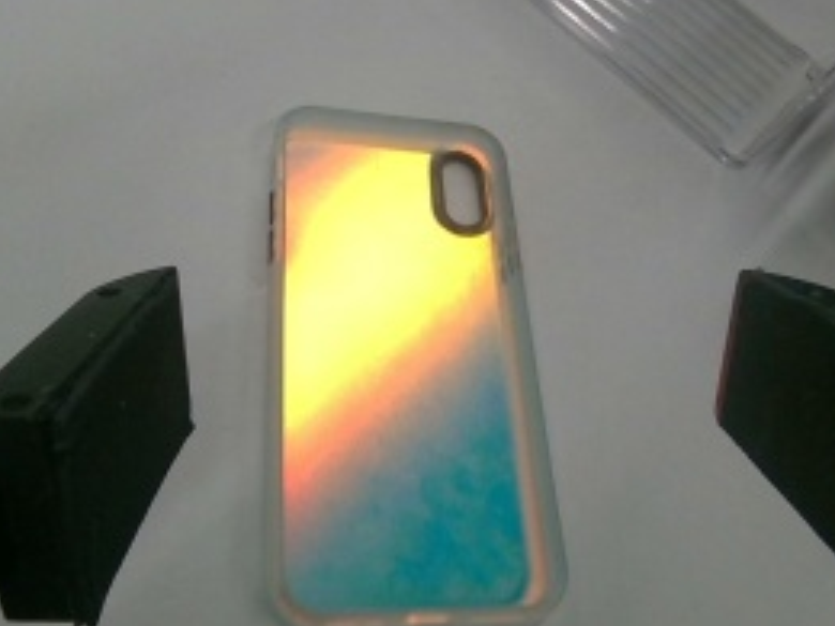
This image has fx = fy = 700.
Teleop here, how wide is the phone case so I can set the jaws in centimetres?
Answer:
8 cm.
If I'm looking through this camera, how far away is the phone case in centimetres?
Answer:
18 cm.
